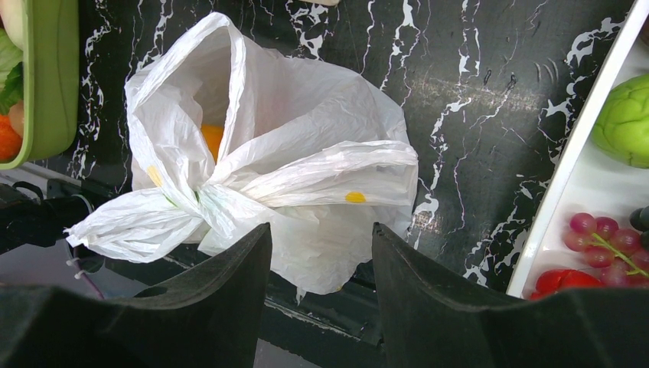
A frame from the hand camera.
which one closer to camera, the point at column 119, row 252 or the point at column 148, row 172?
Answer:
point at column 148, row 172
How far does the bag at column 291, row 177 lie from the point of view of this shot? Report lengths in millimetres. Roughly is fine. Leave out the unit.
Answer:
191
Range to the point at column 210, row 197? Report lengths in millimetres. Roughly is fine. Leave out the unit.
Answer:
189
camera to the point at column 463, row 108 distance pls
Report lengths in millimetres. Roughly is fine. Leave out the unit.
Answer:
313
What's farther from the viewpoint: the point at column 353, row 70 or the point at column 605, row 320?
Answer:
point at column 353, row 70
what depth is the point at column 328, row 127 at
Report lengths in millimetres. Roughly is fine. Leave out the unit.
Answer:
230
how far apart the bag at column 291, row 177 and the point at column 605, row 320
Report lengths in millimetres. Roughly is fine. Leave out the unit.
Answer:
167
